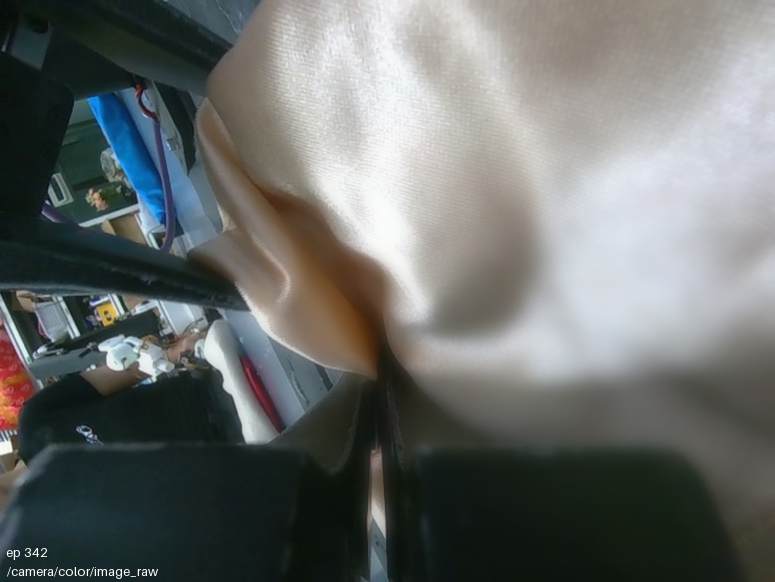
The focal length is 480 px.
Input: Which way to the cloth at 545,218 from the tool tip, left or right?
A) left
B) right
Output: B
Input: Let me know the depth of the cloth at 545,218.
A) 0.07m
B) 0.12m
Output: A
